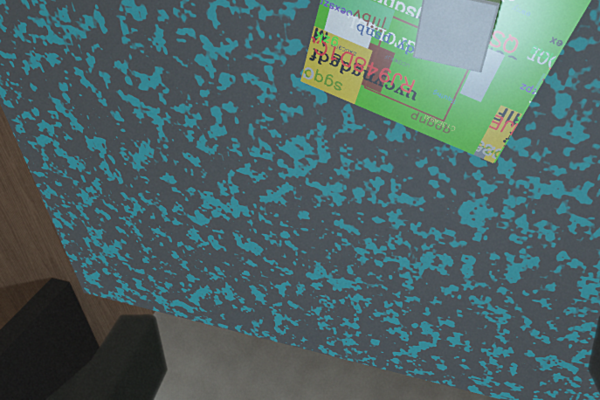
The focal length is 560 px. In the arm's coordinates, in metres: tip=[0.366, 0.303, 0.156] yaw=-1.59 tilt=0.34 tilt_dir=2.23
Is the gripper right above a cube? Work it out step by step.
Cube: at (458, 22)
Spot straight below the gripper: (484, 11)
Error right in the picture ≈ -0.012 m
Error up in the picture ≈ -0.006 m
Picture right, in the arm's axes = (cos(yaw), sin(yaw)) = (cos(-1.59), sin(-1.59)) = (-0.019, -1.000)
Picture up, in the arm's axes = (-sin(yaw), cos(yaw)) = (1.000, -0.019)
Move = error right × picture right + error up × picture up = -0.012 × (-0.019, -1.000) + (-0.006) × (1.000, -0.019) = (-0.006, 0.012) m
Goal = tip + move = (0.366, 0.303) + (-0.006, 0.012) = (0.360, 0.315) m
Distance to move = √((-0.006)² + 0.012²) = 0.013 m
Lined up (within 0.02 m)? 0.013 < 0.02, so yes
